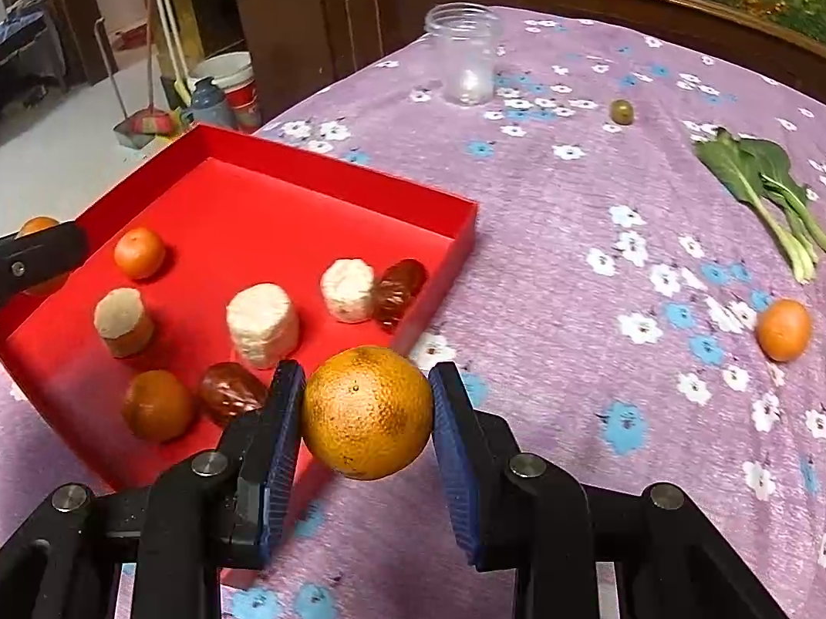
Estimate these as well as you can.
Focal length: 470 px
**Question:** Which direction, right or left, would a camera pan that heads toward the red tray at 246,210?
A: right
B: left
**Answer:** B: left

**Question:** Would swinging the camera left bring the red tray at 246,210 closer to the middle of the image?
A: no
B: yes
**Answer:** B: yes

